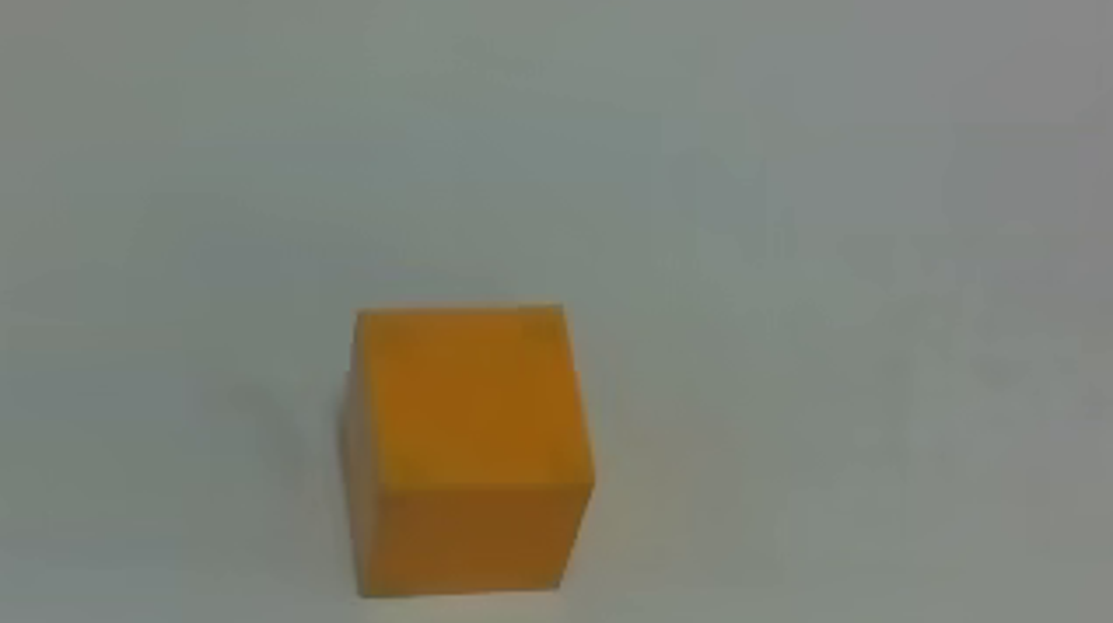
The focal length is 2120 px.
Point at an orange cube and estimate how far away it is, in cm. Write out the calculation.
Location: (474, 453)
Edges: (462, 310), (471, 594)
Size in pixels = √((471 - 462)² + (594 - 310)²) = 284 px
True size ≈ 5.2 cm
Depth = focal length · true size / size in pixels = 2120 · 5.2 / 284 = 38.8 cm
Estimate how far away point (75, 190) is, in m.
0.446
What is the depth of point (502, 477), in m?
0.359
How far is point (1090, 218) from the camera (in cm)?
47.4
